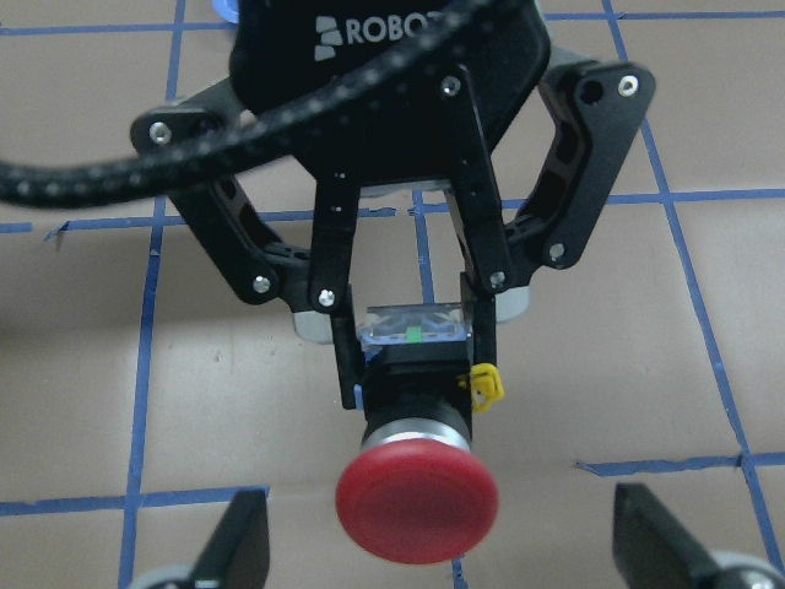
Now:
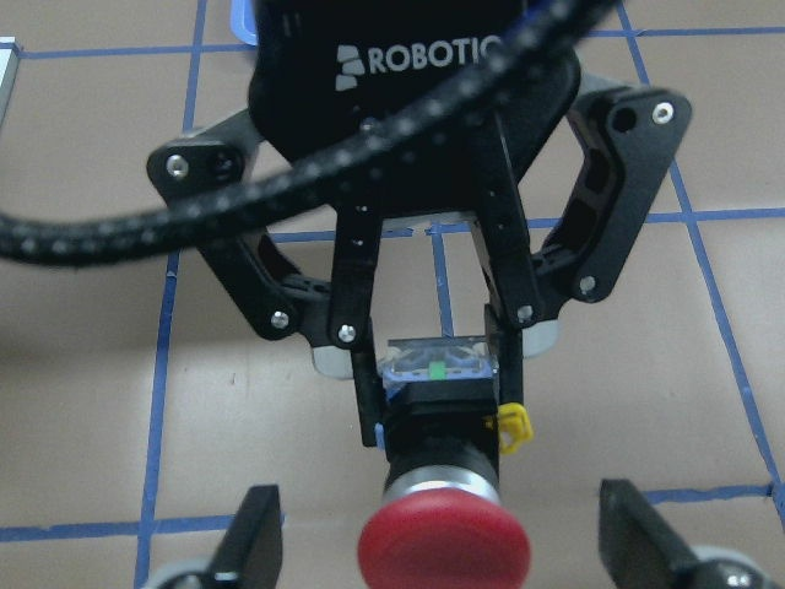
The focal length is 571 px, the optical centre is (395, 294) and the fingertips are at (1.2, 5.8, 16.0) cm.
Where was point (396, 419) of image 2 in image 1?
[374, 379]
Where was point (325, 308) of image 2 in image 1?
[306, 274]
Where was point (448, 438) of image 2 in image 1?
[422, 395]
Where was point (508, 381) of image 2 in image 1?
[481, 344]
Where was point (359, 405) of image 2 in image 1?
[340, 370]
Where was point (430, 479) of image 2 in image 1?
[405, 430]
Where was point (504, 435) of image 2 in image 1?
[477, 394]
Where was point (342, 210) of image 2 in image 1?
[322, 179]
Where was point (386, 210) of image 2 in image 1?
[365, 180]
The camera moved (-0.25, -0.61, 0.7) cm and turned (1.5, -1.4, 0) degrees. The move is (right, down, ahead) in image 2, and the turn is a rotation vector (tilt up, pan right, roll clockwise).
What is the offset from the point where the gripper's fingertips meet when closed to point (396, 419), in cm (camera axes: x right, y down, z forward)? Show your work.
In image 1: (374, 379)
Lens distortion: small
Without the rotation = (374, 379) rotated by (-1.5, 1.4, 0) degrees = (388, 394)
Disparity in y = 394 − 419 = -25 px
Pixels from centre = 394 − 294 = 100 px
Depth = (focal length × move down − pixels from centre × move ahead) / disparity = (571 × (-0.61) − 100 × 0.7) / (-25) = (-348.31 − 70) / (-25) = -418.31 / (-25) = 16.7 cm
Right of the camera = (x − centre x) × depth / focal length = (396 − 395) × 16.7 / 571 = 0.0 cm
Down from the camera = (y − centre y) × depth / focal length = (419 − 294) × 16.7 / 571 = 3.7 cm
Offset = (right, down, depth) − fingertips = (0.0, 3.7, 16.7) − (1.2, 5.8, 16.0) = (-1.2, -2.1, 0.7) cm
Between the fingers? no
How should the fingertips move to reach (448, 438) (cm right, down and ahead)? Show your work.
In image 1: (422, 395)
Lens distortion: small
Without the rotation = (422, 395) rotated by (-1.5, 1.4, 0) degrees = (436, 411)
Disparity in y = 411 − 438 = -27 px
Pixels from centre = 411 − 294 = 117 px
Depth = (focal length × move down − pixels from centre × move ahead) / disparity = (571 × (-0.61) − 117 × 0.7) / (-27) = (-348.31 − 81.9) / (-27) = -430.21 / (-27) = 15.9 cm
Right of the camera = (x − centre x) × depth / focal length = (448 − 395) × 15.9 / 571 = 1.5 cm
Down from the camera = (y − centre y) × depth / focal length = (438 − 294) × 15.9 / 571 = 4.0 cm
Offset = (right, down, depth) − fingertips = (1.5, 4.0, 15.9) − (1.2, 5.8, 16.0) = (0.3, -1.8, -0.1) cm
Between the fingers? maybe
